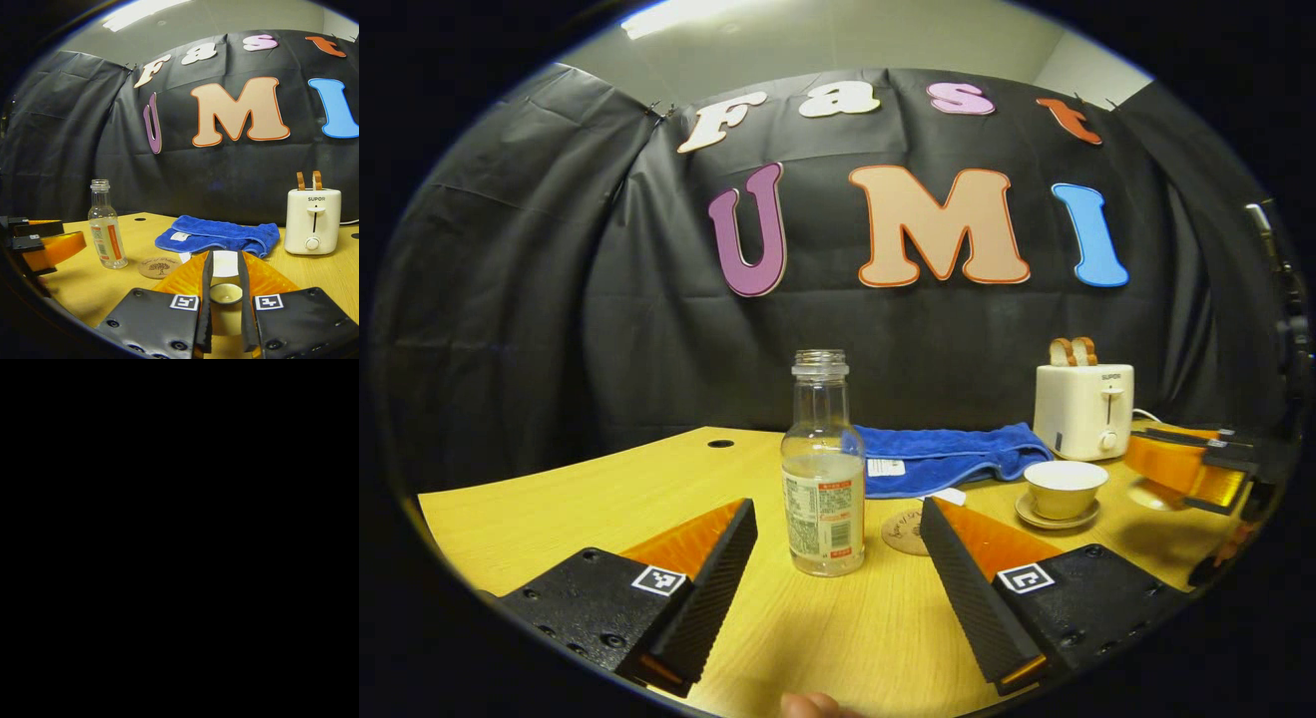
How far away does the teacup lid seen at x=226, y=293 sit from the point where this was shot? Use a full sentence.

The distance between the lens and the teacup lid seen at x=226, y=293 is 8.2 cm.

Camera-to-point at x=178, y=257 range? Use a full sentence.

In this image, the depth of the point at x=178, y=257 is roughly 33.9 cm.

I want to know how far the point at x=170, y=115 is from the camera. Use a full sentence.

The estimated depth of the point at x=170, y=115 from the camera is 72.2 cm.

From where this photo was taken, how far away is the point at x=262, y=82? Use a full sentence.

The point at x=262, y=82 sits 45.5 cm from the camera.

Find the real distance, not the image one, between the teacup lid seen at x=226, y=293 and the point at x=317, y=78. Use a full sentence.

In the real scene, the teacup lid seen at x=226, y=293 and the point at x=317, y=78 are separated by 76.7 cm, point to point.

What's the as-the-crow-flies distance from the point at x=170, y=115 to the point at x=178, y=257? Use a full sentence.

The real-world distance between the point at x=170, y=115 and the point at x=178, y=257 is approximately 68.4 cm.

